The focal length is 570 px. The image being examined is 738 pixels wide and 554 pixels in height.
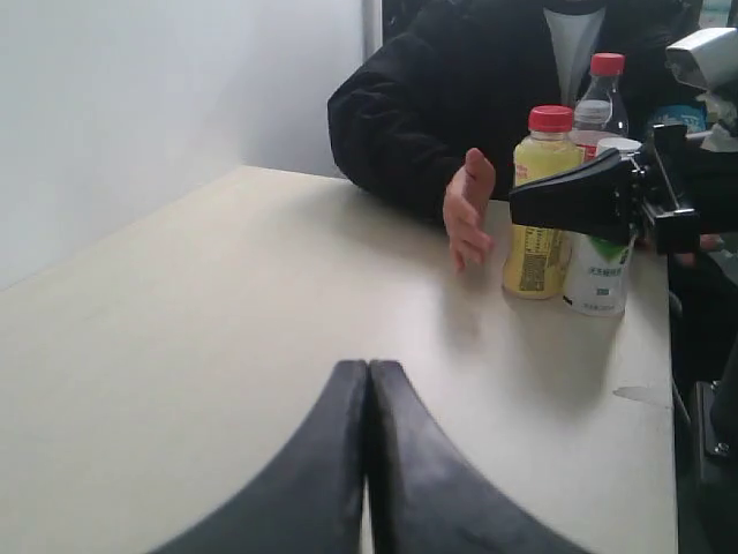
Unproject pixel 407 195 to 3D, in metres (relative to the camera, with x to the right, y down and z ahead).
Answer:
(0.055, -0.074, 0.759)

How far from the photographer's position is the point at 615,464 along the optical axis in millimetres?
412

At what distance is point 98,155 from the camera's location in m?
0.75

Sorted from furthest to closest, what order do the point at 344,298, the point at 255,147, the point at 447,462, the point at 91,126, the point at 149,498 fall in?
the point at 255,147 → the point at 91,126 → the point at 344,298 → the point at 149,498 → the point at 447,462

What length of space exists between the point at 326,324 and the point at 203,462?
189mm

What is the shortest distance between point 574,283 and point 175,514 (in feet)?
1.34

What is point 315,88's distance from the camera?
123.8 cm

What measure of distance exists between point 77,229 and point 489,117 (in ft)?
1.96

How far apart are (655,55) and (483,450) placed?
2.074 ft

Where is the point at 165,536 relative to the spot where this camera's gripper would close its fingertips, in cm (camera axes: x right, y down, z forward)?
(-13.1, 15.2, 25.1)

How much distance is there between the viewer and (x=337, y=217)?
0.81 m

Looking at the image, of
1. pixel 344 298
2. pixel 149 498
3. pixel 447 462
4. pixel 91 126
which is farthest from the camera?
pixel 91 126

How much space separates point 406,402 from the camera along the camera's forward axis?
3.79 inches

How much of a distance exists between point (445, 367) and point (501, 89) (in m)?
0.49

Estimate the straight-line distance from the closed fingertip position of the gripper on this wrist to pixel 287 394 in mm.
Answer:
384

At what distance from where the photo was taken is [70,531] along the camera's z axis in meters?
0.37

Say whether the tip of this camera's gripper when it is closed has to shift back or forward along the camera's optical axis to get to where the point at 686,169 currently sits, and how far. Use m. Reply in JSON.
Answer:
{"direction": "forward", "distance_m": 0.204}

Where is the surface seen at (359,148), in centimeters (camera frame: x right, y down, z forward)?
(-1.0, -14.4, 79.5)

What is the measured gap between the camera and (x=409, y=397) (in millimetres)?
99

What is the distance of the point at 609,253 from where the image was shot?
0.53 metres

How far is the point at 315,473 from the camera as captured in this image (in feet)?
0.25

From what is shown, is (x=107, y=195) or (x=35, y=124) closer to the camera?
(x=35, y=124)

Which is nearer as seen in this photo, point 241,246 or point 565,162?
point 565,162

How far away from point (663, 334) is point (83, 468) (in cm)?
51.5

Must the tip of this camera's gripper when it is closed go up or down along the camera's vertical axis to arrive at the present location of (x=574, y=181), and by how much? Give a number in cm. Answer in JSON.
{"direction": "up", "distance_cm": 7.5}

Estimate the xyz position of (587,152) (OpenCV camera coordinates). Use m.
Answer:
(0.219, -0.097, 0.566)

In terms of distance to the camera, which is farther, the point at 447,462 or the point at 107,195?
the point at 107,195
